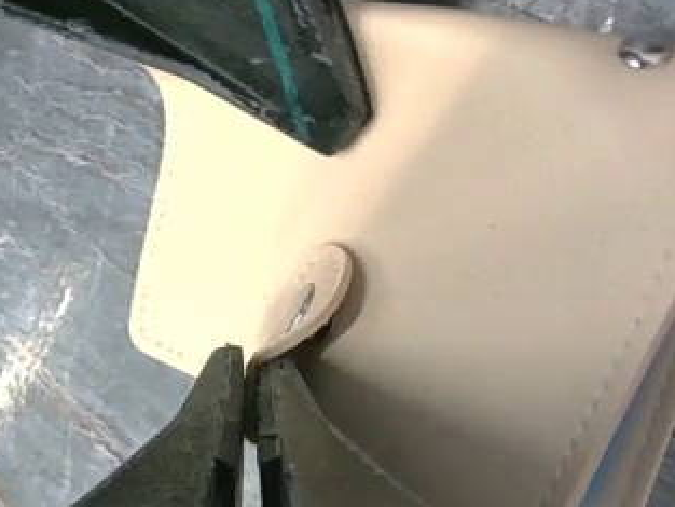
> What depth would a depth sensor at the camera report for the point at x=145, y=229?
Somewhere near 0.188m.
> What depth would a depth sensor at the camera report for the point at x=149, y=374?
Somewhere near 0.192m.
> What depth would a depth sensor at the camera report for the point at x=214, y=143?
Somewhere near 0.160m.
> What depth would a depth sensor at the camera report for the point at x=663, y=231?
Somewhere near 0.109m.
